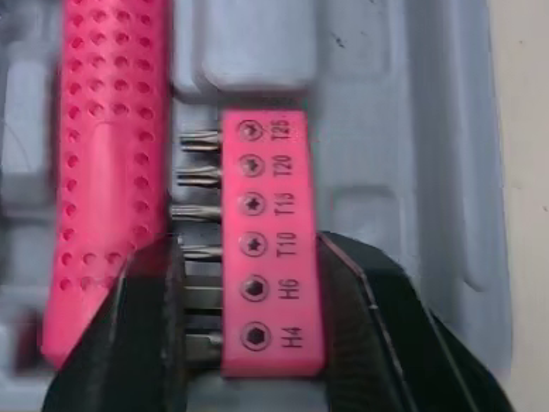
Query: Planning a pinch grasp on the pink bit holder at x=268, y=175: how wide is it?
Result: About 1.5 centimetres
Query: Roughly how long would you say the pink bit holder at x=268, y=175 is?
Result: About 4.7 centimetres
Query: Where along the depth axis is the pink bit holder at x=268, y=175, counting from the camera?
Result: About 9.7 centimetres
